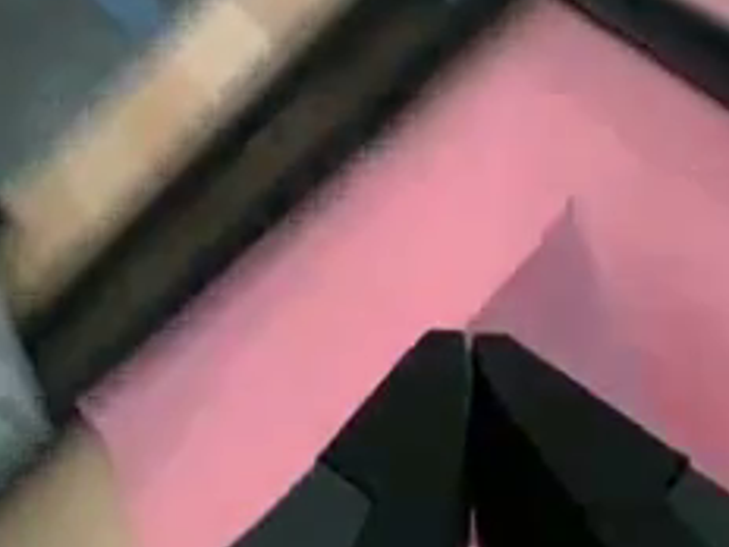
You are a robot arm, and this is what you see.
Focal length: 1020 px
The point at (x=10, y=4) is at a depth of 246.0 cm.
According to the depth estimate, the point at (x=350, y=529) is 6.4 cm from the camera.
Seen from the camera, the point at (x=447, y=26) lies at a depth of 42.0 cm.
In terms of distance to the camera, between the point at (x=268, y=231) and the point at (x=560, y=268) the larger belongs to the point at (x=268, y=231).
